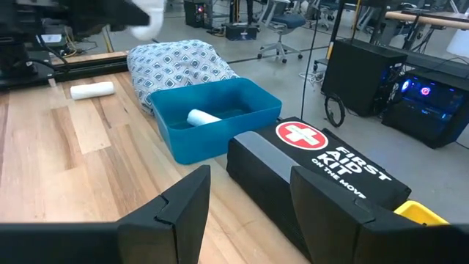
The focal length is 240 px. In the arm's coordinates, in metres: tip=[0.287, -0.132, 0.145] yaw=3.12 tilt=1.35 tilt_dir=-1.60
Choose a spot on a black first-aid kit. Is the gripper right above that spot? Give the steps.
Black first-aid kit: at (289, 144)
Where the gripper would land: below the picture
Gap right in the picture ≈ 0.060 m
Gap up in the picture ≈ 0.150 m
Picture right, in the arm's axes = (cos(yaw), sin(yaw)) = (cos(3.12), sin(3.12)) = (-1.000, 0.022)
Picture up, in the arm's axes = (-sin(yaw), cos(yaw)) = (-0.022, -1.000)
Move = gap right × picture right + gap up × picture up = 0.060 × (-1.000, 0.022) + 0.150 × (-0.022, -1.000) = (-0.063, -0.149) m
New position = tip + move = (0.287, -0.132) + (-0.063, -0.149) = (0.224, -0.281) m
Length of the move = √((-0.063)² + (-0.149)²) = 0.162 m
Lined up (within 0.02 m)? 0.162 ≥ 0.02, so no
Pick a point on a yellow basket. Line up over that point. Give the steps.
Yellow basket: at (412, 210)
Where the gripper would land: below the picture
Gap right in the picture ≈ 0.170 m
Gap up in the picture ≈ 0.073 m
Picture right, in the arm's axes = (cos(yaw), sin(yaw)) = (cos(3.12), sin(3.12)) = (-1.000, 0.022)
Picture up, in the arm's axes = (-sin(yaw), cos(yaw)) = (-0.022, -1.000)
Move = gap right × picture right + gap up × picture up = 0.170 × (-1.000, 0.022) + 0.073 × (-0.022, -1.000) = (-0.172, -0.069) m
New position = tip + move = (0.287, -0.132) + (-0.172, -0.069) = (0.115, -0.201) m
Length of the move = √((-0.172)² + (-0.069)²) = 0.185 m
Lined up already (within 0.02 m)? 0.185 ≥ 0.02, so no
